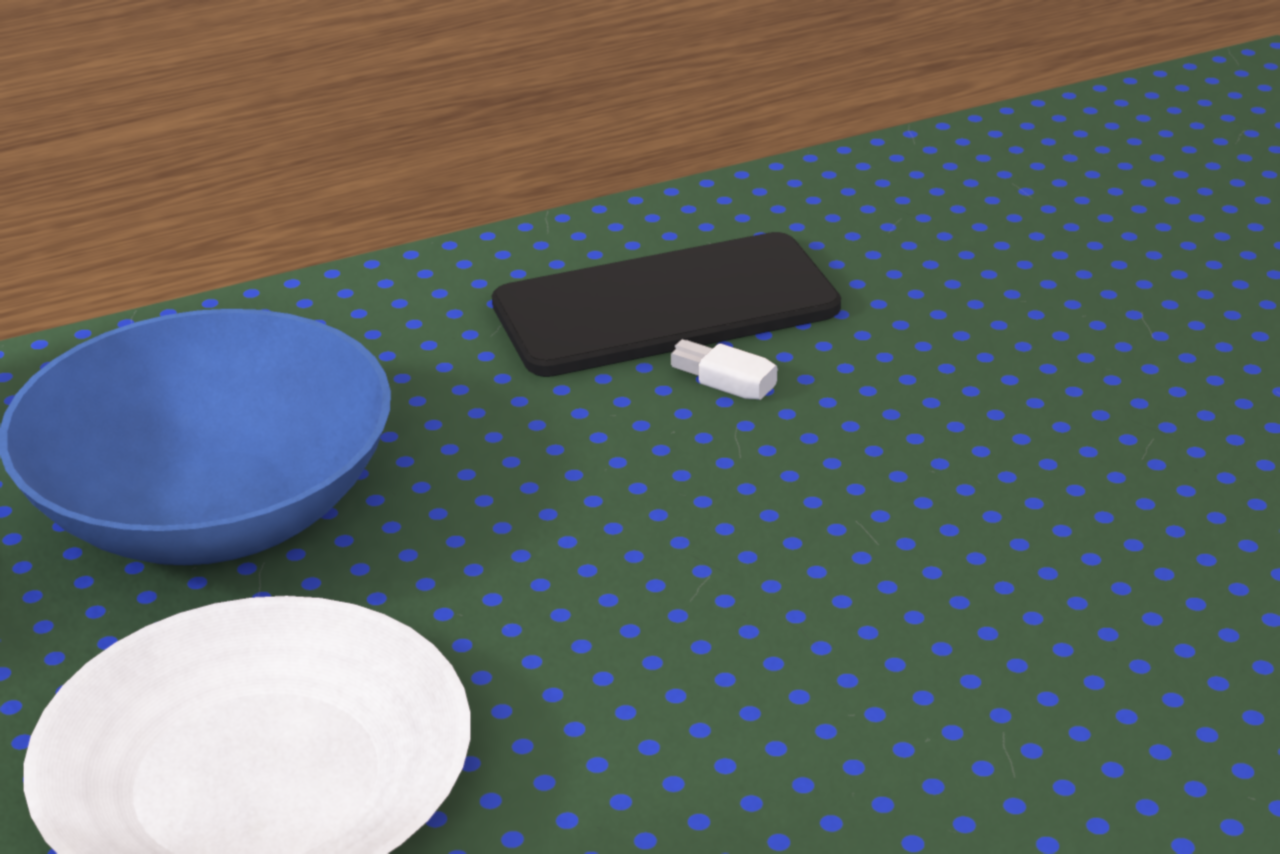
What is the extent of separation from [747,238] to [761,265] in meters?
0.024

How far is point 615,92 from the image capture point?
259.5cm

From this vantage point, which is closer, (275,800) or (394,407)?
(275,800)

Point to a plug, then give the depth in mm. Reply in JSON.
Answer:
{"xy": [727, 369], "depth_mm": 865}

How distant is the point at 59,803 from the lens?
2.176 feet

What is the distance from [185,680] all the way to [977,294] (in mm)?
395

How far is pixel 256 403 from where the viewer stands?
84.8cm

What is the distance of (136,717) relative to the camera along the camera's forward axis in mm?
706

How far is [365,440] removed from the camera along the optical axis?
803 millimetres

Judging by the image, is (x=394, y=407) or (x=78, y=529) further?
(x=394, y=407)

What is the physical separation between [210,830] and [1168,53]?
2.220m

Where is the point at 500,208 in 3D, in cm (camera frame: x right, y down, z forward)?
(-15.5, -24.3, 236.5)

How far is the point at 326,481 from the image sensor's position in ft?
2.472

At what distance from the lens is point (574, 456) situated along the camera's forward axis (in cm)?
83.8

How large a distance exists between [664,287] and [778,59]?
179.0 cm

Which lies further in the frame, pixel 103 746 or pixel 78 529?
pixel 78 529

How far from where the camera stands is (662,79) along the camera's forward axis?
262.1 centimetres

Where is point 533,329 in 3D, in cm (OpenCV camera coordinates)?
(-4.5, -4.1, 89.9)

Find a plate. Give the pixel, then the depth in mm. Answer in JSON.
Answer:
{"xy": [250, 735], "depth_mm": 705}
